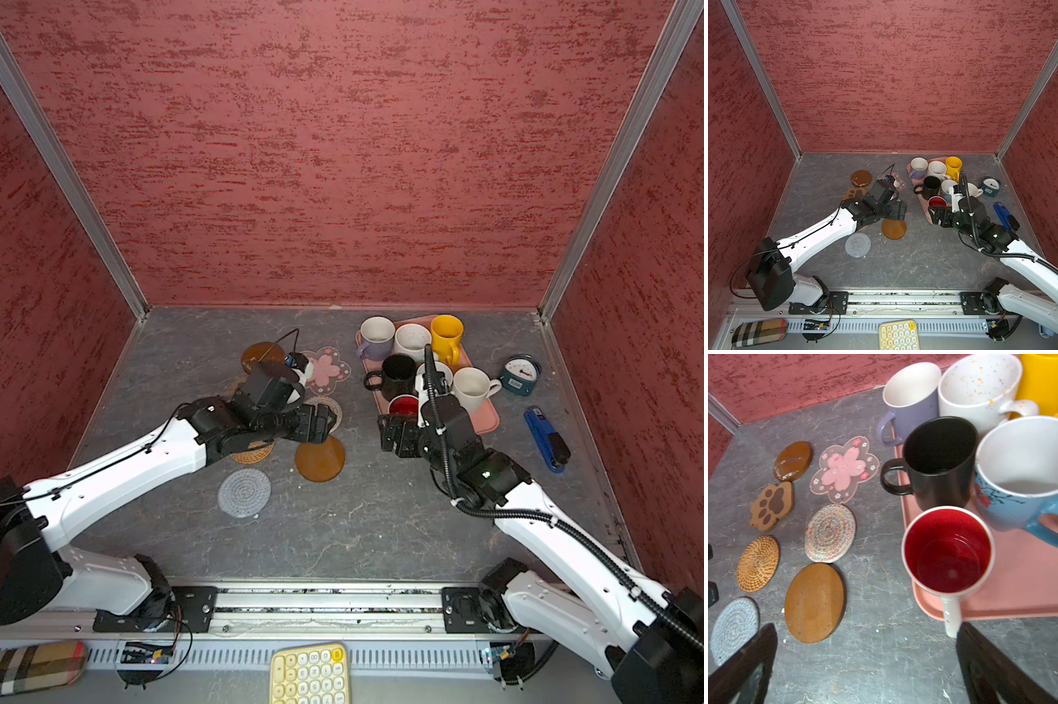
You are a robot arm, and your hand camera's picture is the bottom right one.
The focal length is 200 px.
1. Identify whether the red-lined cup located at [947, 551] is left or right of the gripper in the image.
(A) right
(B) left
A
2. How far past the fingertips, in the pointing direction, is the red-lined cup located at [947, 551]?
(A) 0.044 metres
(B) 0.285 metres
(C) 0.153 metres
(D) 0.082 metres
C
